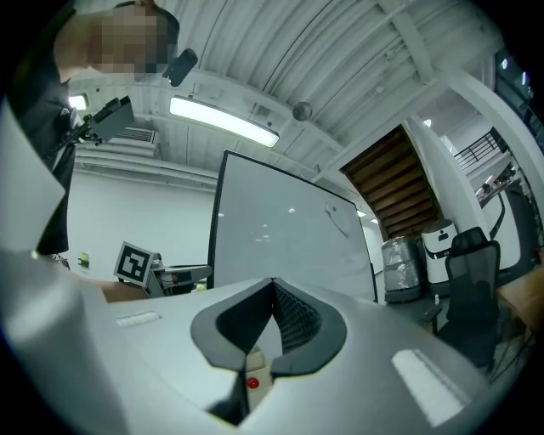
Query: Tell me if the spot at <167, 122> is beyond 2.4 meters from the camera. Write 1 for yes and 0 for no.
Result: 0
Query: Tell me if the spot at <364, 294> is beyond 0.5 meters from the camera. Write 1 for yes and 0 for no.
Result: 1
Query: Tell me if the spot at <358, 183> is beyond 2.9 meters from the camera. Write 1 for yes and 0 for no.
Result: 0
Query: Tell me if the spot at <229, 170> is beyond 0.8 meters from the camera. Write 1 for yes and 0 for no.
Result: 0
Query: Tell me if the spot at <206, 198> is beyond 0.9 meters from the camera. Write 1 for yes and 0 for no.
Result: 1
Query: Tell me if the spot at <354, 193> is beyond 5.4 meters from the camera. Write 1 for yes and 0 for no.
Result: 0
